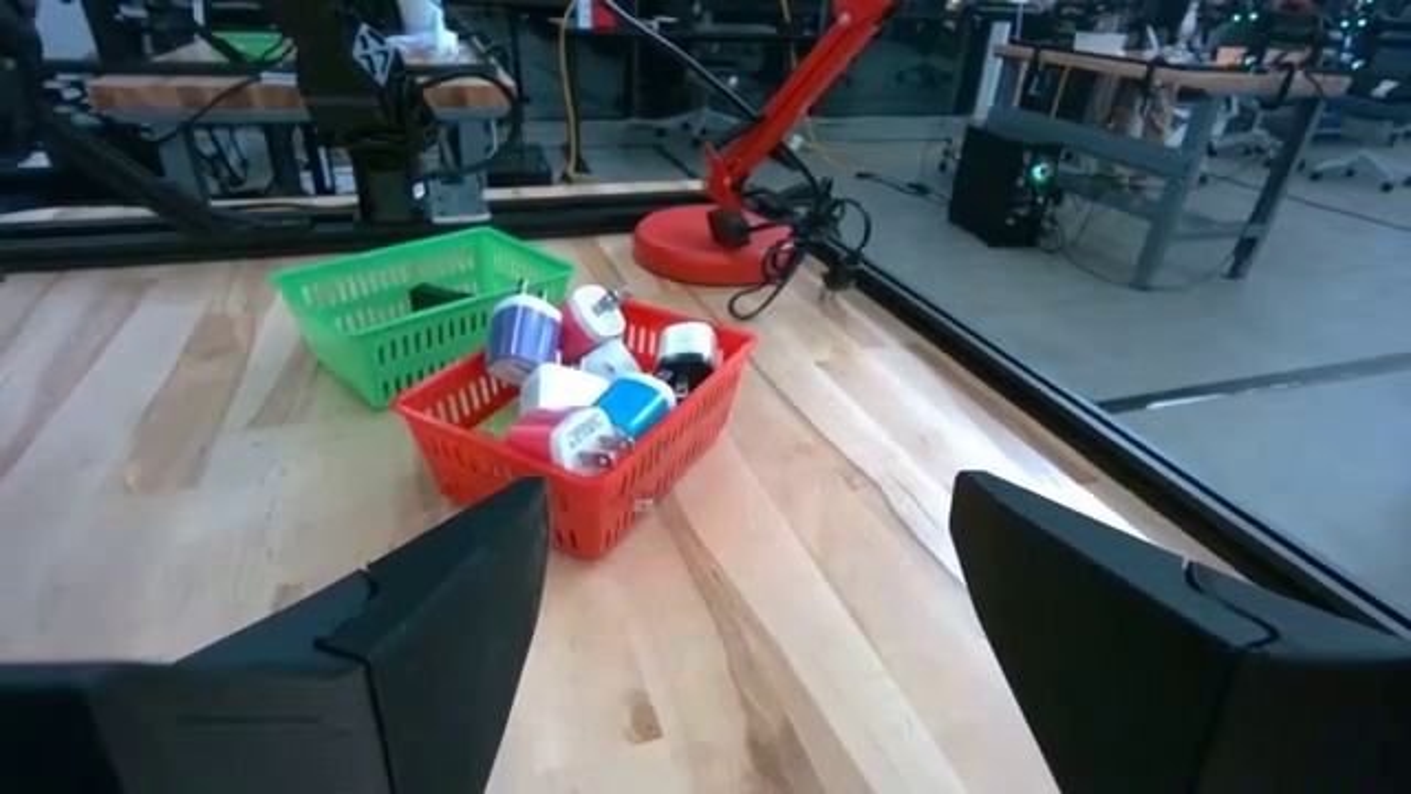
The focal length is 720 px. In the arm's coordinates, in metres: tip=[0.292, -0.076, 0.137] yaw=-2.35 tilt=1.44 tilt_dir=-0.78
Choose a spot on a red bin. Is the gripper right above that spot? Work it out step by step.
Red bin: pixel (591, 517)
Spot straight below the gripper: below the image
Offset right in the image ≈ -0.055 m
Offset up in the image ≈ 0.142 m
Image right, in the arm's axes = (cos(yaw), sin(yaw)) = (cos(-2.35), sin(-2.35)) = (-0.703, -0.711)
Image up, in the arm's axes = (-sin(yaw), cos(yaw)) = (0.711, -0.703)
Move = offset right × image right + offset up × image up = -0.055 × (-0.703, -0.711) + 0.142 × (0.711, -0.703) = (0.140, -0.061) m
Target = tip + move = (0.292, -0.076) + (0.140, -0.061) = (0.432, -0.137) m
Length of the move = √(0.140² + (-0.061)²) = 0.153 m
Lined up (within 0.02 m)? 0.153 ≥ 0.02, so no
